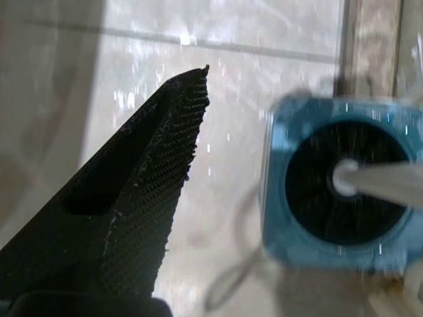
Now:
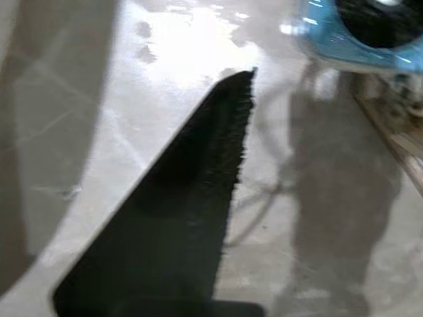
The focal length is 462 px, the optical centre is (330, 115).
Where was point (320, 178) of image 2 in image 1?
out of view
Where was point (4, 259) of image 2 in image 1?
out of view
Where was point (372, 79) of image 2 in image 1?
hidden
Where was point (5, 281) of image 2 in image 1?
out of view
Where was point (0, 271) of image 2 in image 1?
out of view
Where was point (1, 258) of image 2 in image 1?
out of view
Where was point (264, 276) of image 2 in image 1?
out of view
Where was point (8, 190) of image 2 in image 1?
out of view
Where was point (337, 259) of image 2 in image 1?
out of view
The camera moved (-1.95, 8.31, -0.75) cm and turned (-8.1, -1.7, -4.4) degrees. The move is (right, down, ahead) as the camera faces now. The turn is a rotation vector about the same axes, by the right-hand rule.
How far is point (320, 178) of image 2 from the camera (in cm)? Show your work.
Match in image 1: out of view, so can't triangulate
Depth by eye ≈ 48.4 cm
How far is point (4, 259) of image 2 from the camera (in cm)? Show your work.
Match in image 1: out of view, so can't triangulate
Depth by eye ≈ 45.3 cm
